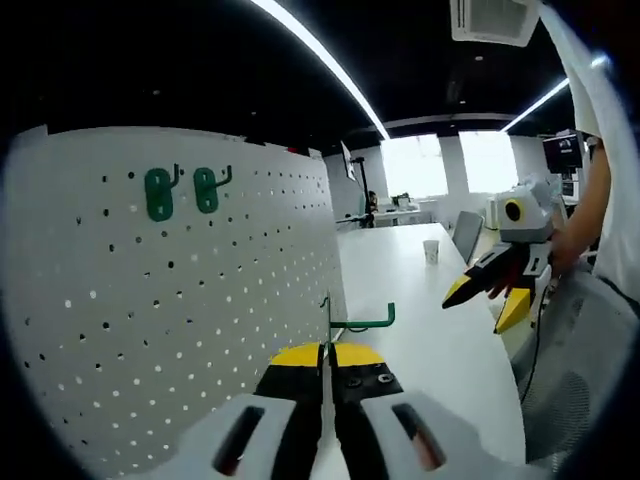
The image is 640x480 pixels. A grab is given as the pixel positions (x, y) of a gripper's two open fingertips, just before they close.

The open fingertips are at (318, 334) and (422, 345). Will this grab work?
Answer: Yes

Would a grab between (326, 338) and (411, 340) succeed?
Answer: Yes

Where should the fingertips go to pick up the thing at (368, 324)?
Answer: [[367, 329], [368, 353]]

